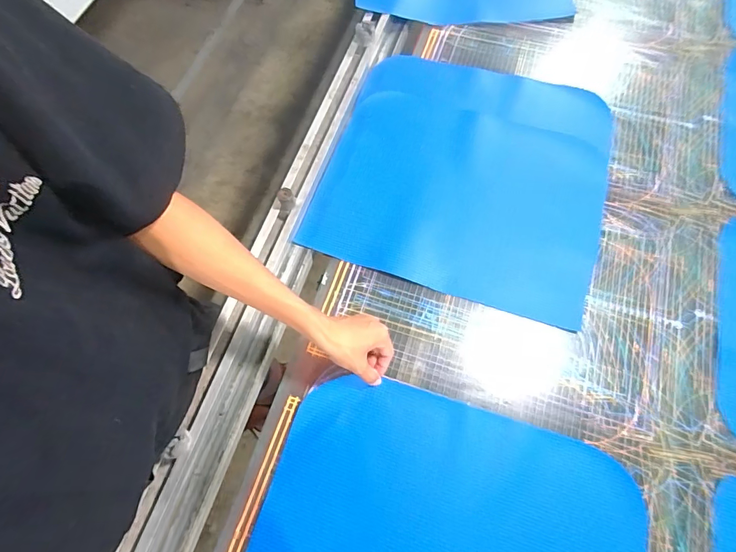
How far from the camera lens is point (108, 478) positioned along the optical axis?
358mm

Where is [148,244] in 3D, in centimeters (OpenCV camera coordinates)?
(-20.7, -3.0, 37.8)

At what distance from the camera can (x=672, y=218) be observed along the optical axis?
26.96 inches

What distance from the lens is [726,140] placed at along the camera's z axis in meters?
0.863

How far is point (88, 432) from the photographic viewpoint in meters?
0.313

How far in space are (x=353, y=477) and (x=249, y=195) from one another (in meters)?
1.362

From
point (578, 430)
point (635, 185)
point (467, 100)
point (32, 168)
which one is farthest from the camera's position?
point (467, 100)

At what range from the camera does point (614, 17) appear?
35.05 inches

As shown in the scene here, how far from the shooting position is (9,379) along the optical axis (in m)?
0.235

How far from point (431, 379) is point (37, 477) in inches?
17.68

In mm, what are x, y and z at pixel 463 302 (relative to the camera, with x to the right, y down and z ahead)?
(150, 42, 632)

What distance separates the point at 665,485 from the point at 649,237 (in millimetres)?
379

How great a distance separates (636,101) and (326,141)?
2.048 ft

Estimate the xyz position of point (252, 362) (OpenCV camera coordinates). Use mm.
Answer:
(-173, 131, 601)

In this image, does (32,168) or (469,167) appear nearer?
(32,168)

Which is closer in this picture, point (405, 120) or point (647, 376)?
point (647, 376)

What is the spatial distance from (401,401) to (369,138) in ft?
1.592

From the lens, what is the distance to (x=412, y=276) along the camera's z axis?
2.125ft

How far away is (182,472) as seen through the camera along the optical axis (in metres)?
0.529

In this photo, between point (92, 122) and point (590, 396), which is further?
point (590, 396)

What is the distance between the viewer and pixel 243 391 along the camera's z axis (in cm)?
58.9

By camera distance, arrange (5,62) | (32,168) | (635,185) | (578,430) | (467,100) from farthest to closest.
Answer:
(467,100) → (635,185) → (578,430) → (32,168) → (5,62)

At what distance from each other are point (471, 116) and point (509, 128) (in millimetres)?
78
